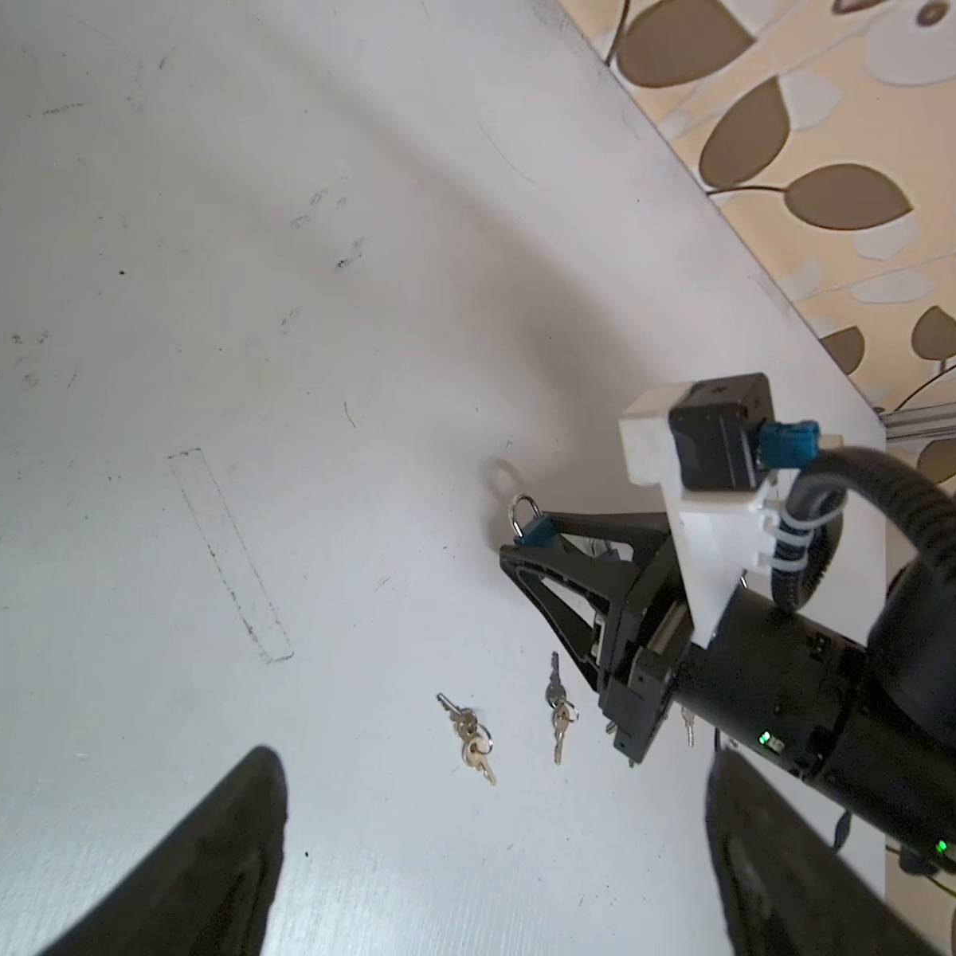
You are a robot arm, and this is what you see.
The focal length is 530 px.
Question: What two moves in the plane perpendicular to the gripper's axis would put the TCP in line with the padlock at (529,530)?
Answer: Right 0.019 m; down 0.060 m

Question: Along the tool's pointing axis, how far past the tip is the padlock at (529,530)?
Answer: 0.174 m

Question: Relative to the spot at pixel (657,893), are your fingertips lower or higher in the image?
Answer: Higher

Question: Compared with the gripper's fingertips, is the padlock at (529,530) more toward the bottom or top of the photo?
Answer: Top

